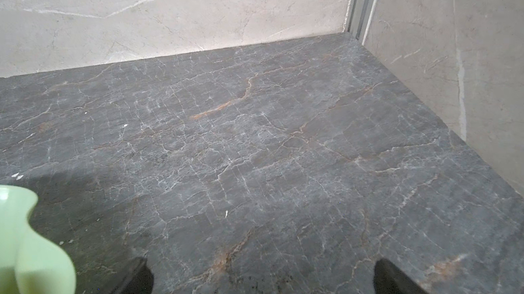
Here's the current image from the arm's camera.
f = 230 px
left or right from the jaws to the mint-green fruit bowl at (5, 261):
Left
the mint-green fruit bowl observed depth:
6.1 inches
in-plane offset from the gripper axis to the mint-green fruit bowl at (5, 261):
6.9 inches left / 2.1 inches down
